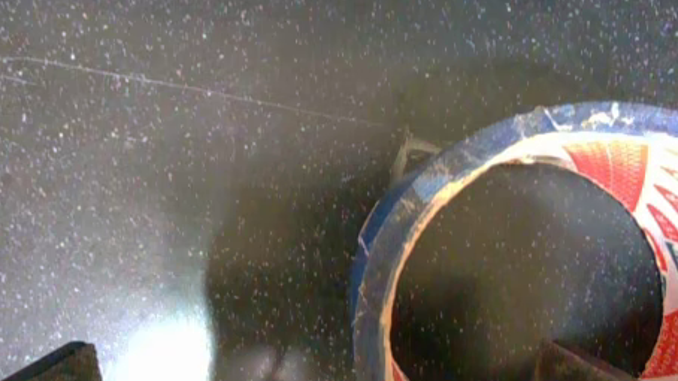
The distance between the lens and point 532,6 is 13.9 centimetres.
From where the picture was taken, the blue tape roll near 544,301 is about 13.5 centimetres away.
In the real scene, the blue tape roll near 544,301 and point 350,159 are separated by 6.6 centimetres, point to point.
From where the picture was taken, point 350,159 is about 13.9 centimetres away.
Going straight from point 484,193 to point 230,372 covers 8.7 centimetres.
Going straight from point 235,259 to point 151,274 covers 2.5 centimetres.
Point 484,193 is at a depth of 13.7 centimetres.
